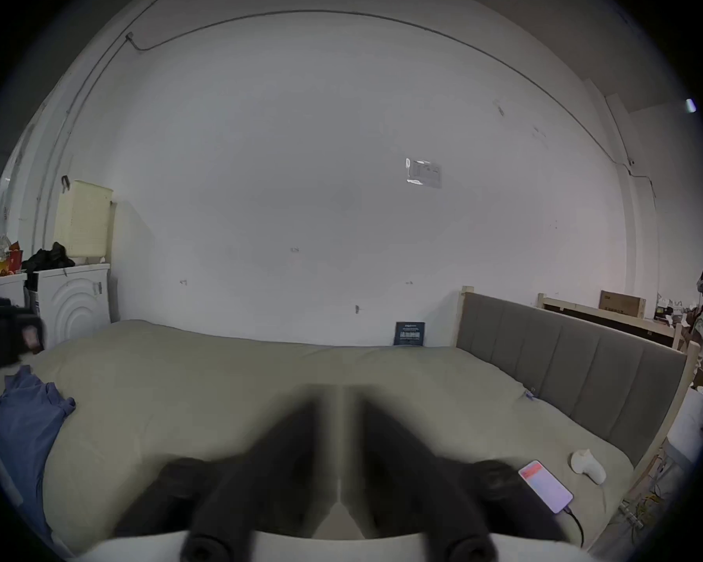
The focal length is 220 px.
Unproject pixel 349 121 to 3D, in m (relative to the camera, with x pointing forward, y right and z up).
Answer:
(1.049, -0.003, 0.897)

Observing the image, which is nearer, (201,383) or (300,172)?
(201,383)

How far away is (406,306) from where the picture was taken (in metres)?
1.171

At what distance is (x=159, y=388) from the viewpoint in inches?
17.49

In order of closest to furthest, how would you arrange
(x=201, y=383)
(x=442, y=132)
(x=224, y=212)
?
(x=201, y=383) → (x=224, y=212) → (x=442, y=132)

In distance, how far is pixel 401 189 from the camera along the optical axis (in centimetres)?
112.2

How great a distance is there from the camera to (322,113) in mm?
1024

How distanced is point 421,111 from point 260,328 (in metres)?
1.599

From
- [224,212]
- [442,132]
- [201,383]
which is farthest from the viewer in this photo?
[442,132]

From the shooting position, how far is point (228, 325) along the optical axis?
1049 millimetres

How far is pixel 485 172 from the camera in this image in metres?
1.179

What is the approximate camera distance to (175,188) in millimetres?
949

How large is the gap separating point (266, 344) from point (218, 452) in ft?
2.270

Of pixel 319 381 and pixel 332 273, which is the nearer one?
pixel 319 381

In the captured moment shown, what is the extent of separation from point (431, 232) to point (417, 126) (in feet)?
2.177

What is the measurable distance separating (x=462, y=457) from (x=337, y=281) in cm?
91.2

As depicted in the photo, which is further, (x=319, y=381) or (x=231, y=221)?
(x=231, y=221)

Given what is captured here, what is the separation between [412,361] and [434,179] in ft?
3.235

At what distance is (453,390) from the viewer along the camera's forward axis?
2.141 feet

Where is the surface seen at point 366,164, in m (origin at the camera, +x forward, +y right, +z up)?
(1.086, 0.084, 0.623)

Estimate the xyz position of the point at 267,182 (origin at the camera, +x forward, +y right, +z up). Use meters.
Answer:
(1.027, -0.431, 0.514)

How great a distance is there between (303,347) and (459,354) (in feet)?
2.504

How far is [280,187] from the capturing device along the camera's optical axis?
1039 millimetres
